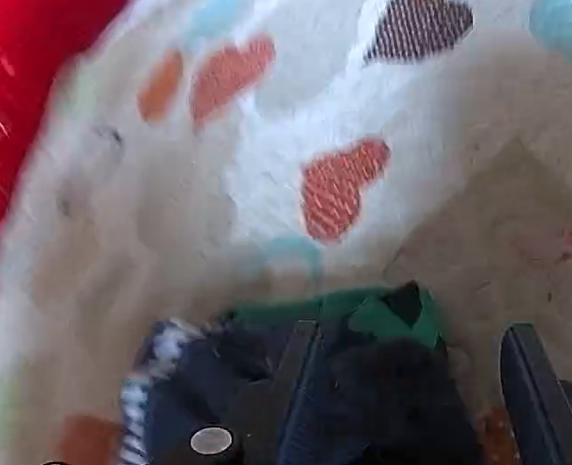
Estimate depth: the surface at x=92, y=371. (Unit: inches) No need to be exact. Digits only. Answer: 14
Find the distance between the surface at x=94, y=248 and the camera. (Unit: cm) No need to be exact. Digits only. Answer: 45
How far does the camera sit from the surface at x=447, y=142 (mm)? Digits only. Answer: 240
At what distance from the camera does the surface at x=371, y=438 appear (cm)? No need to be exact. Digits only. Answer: 15
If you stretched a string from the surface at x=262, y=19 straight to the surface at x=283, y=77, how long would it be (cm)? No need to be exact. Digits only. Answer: 10
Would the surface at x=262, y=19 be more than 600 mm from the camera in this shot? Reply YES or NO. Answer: NO.
